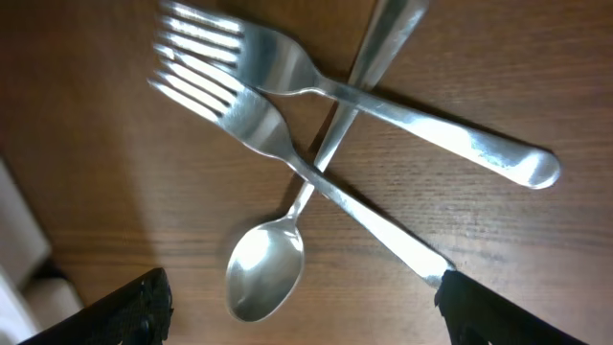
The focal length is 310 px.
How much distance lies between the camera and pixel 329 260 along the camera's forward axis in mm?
186

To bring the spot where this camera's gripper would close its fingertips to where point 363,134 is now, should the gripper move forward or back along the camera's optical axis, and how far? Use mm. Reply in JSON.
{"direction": "forward", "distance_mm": 57}

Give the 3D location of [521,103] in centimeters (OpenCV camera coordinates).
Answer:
(9.8, -3.0, 13.9)

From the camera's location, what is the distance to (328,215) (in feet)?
0.568

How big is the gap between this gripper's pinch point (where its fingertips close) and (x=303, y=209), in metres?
0.080

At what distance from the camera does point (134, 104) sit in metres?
0.158

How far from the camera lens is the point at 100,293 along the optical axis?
0.722ft

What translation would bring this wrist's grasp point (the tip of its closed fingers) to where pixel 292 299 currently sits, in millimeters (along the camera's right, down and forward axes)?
(-7, 49, 108)

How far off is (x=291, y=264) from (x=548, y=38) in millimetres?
167

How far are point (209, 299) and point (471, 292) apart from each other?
0.179m

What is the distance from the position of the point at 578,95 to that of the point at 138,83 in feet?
0.668

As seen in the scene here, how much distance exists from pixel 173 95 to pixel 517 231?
193mm

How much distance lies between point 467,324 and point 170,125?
5.99 inches

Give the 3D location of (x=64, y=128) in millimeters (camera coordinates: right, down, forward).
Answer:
(-131, -23, 168)

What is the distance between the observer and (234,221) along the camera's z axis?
0.182 meters

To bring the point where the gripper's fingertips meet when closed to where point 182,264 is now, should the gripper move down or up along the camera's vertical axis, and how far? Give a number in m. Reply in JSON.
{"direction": "down", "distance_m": 0.026}

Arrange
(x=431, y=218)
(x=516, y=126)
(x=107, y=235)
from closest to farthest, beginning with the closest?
1. (x=516, y=126)
2. (x=431, y=218)
3. (x=107, y=235)

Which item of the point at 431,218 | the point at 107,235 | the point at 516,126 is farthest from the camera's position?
the point at 107,235

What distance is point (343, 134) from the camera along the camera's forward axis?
0.153 metres

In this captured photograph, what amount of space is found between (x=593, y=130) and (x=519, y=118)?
33 millimetres

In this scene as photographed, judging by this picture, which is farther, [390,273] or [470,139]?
[390,273]

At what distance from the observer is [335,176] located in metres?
0.163

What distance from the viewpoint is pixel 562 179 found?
5.94 inches

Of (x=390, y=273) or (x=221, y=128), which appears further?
(x=390, y=273)

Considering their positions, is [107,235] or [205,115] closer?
[205,115]

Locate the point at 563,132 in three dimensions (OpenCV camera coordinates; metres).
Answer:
(0.120, -0.018, 0.142)

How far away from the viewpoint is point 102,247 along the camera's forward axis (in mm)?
202
